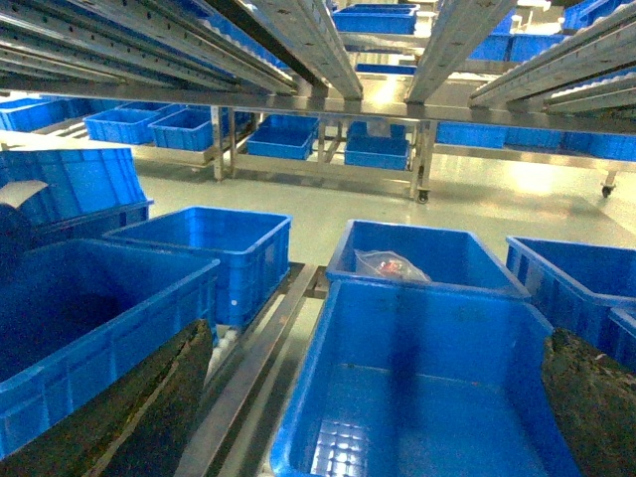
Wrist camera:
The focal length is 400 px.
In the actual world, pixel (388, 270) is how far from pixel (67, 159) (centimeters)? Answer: 80.3 centimeters
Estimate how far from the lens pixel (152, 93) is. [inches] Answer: 40.8 inches
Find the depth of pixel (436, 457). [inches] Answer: 21.4 inches
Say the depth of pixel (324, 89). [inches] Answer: 38.3 inches
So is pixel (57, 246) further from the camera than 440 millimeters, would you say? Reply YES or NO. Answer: YES
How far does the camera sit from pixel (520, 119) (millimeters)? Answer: 897 millimeters
